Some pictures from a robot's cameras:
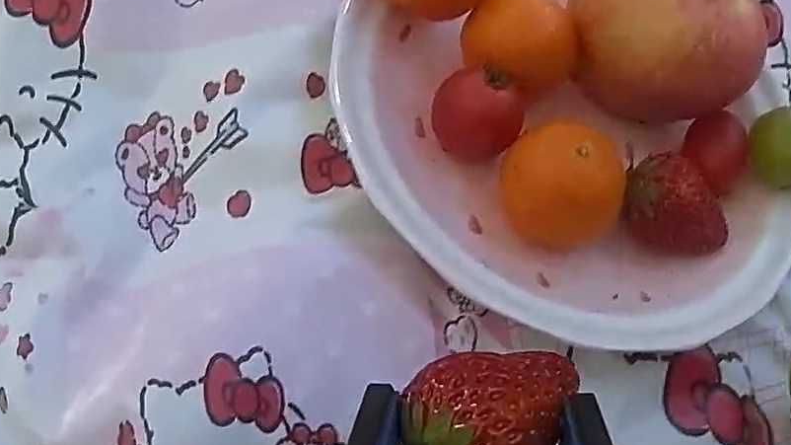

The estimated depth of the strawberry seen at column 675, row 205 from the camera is 205 mm.
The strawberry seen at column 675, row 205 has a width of 34 mm.
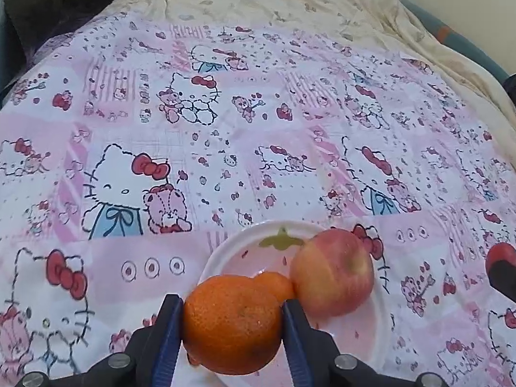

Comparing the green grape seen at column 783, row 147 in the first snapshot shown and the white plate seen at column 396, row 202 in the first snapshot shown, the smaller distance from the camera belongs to the white plate.
